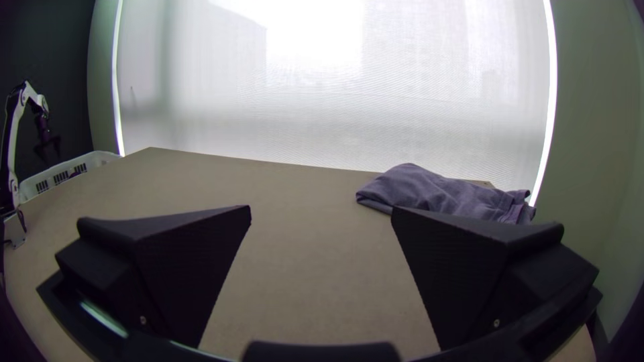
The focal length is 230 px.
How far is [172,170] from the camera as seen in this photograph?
0.55 metres

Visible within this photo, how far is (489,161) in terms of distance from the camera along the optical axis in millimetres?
526

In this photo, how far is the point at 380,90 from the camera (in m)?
0.56

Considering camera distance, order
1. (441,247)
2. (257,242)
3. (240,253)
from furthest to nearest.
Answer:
(257,242) → (240,253) → (441,247)

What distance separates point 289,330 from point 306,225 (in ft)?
0.61

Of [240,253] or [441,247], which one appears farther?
[240,253]

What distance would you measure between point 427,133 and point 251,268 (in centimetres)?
51.1

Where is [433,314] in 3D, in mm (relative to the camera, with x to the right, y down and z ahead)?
(42, 61, 63)

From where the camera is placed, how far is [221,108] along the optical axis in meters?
0.68

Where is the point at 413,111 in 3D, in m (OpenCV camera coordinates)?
(0.233, -0.108, 0.551)

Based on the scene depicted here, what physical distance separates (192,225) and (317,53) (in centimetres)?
58.8

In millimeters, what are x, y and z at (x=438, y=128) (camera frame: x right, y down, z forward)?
(301, -66, 545)

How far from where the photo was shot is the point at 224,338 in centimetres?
14.6

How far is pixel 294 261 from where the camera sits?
26.6 cm

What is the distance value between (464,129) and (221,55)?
0.75 meters

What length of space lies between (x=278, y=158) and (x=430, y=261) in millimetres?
627

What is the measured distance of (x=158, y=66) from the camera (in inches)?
28.03

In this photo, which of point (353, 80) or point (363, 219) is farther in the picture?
point (353, 80)

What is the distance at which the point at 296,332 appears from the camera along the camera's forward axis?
0.540ft

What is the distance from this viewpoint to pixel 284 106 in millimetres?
632

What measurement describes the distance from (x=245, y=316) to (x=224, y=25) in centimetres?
75.7

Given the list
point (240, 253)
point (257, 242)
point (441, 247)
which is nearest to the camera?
point (441, 247)

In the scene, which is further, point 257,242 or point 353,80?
point 353,80
